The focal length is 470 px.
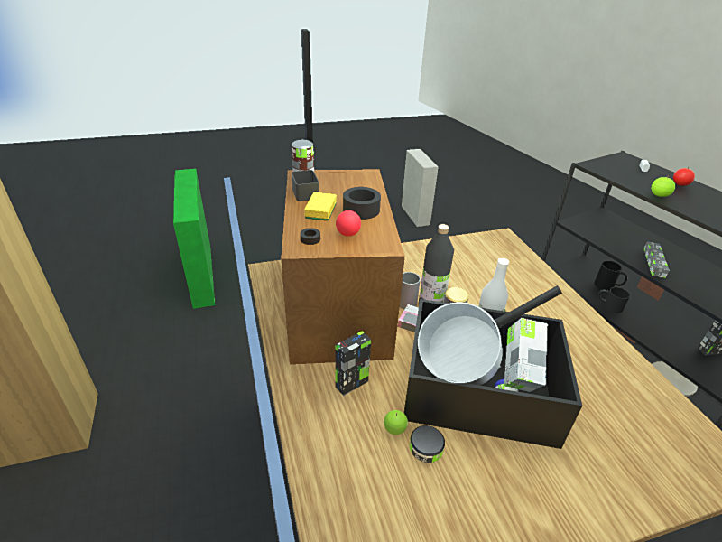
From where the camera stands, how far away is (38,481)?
6.277 ft

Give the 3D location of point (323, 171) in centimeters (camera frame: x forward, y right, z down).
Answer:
(156.9, -12.5, -33.3)

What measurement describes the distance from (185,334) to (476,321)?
6.176 ft

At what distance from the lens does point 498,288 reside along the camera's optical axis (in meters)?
1.336

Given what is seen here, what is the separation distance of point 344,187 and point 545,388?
840mm

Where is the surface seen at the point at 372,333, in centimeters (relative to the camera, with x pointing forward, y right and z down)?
(133.1, 3.2, 17.7)

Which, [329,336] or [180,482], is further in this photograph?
[180,482]

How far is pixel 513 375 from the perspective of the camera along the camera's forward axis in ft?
3.934

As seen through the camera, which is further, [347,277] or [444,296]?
[444,296]

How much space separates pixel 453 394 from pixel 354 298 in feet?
1.142

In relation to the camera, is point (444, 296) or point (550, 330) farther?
point (444, 296)

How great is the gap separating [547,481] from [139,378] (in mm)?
1994

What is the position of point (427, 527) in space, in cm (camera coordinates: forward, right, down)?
(101.2, 14.3, 55.2)

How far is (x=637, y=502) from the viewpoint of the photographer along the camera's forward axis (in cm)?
107.3

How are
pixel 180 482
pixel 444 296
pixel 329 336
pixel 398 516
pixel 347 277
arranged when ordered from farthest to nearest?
pixel 180 482, pixel 444 296, pixel 329 336, pixel 347 277, pixel 398 516

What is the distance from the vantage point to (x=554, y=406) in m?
1.095

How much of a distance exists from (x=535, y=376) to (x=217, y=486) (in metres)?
1.410

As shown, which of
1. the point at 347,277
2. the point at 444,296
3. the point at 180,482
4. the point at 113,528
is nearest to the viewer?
the point at 347,277

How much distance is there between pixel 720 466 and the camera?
1.154m

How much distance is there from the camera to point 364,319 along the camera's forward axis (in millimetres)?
1295

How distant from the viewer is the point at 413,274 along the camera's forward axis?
1.572 meters

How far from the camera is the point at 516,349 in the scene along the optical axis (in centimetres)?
122.1

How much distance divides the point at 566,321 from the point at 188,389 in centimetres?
175.5
